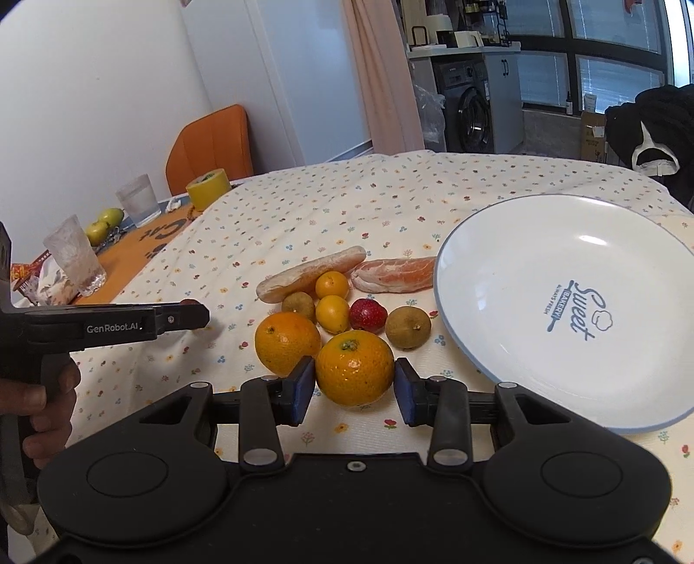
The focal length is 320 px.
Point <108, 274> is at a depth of 44.2cm.
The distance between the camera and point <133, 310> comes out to 15.5cm.
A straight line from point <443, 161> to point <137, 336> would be 41.5cm long.
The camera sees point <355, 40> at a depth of 91.5cm.
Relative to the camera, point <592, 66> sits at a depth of 148.9cm.
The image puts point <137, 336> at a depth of 15.7cm.
